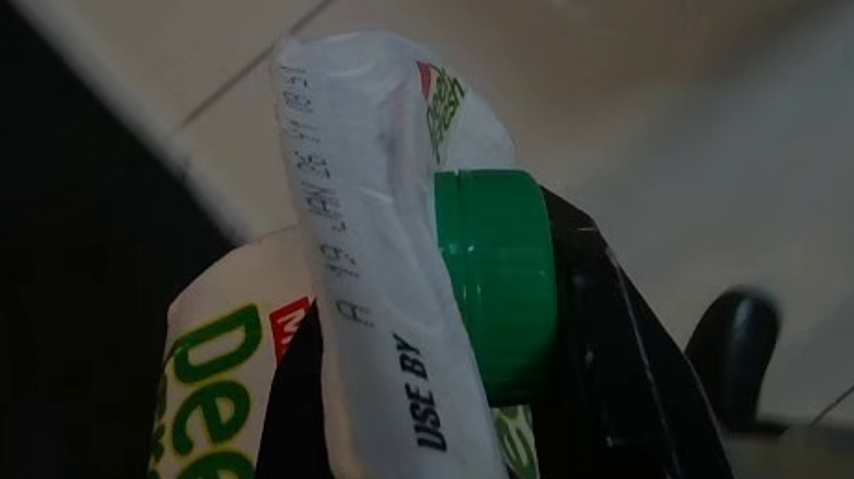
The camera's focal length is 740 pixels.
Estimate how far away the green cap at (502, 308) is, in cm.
7.8
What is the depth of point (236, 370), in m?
0.119
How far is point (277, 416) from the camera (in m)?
0.065
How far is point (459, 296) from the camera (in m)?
0.073
